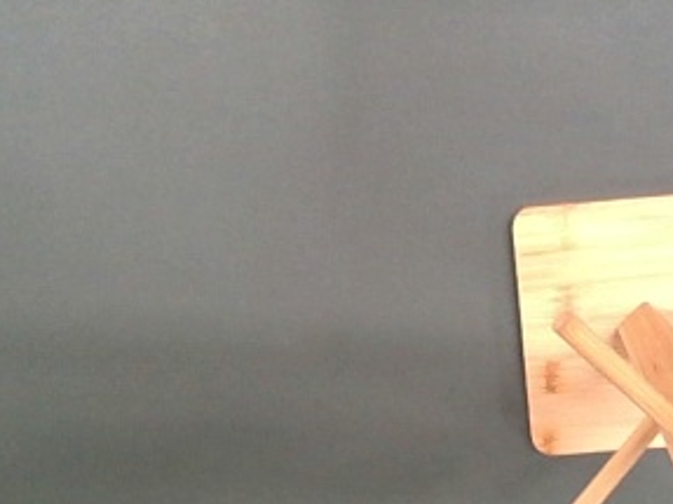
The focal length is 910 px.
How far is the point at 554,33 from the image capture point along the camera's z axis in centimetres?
53.7

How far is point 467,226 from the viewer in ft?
1.861

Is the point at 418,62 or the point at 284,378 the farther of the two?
the point at 284,378

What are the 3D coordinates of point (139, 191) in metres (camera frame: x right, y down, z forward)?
(-0.124, -0.039, 0.602)

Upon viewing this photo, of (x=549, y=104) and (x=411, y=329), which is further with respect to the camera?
(x=411, y=329)

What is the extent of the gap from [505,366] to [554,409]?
1.62 inches

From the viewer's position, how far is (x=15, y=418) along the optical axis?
2.117 ft

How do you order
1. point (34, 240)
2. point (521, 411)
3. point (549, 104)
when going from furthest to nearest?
point (34, 240), point (521, 411), point (549, 104)

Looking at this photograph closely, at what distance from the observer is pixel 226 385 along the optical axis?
0.614 m

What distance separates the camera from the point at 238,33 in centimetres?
57.3

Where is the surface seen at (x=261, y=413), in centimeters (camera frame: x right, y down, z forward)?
(-4.8, 10.7, 61.4)

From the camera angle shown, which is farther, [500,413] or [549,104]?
[500,413]

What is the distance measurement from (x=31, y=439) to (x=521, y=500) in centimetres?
33.4

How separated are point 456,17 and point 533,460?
0.288m

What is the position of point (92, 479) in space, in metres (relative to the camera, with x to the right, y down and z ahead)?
(-0.164, 0.155, 0.643)

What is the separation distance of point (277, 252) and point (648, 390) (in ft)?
1.042

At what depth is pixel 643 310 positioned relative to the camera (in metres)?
0.534

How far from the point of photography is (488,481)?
1.949 ft

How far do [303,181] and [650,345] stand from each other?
0.237 m

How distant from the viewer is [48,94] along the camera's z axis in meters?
0.602

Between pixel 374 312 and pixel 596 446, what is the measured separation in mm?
167

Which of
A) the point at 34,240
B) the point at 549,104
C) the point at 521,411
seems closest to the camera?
the point at 549,104

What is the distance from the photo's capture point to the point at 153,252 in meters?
0.607
